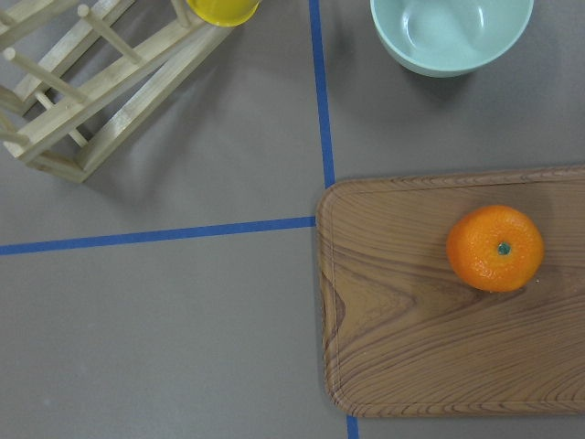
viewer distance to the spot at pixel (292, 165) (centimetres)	42.3
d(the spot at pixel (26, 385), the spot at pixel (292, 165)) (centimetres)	35.1
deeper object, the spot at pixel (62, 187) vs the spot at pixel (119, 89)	spot at pixel (62, 187)
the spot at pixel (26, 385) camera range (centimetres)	43.0
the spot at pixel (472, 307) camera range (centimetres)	38.1
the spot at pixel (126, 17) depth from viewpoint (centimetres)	45.4
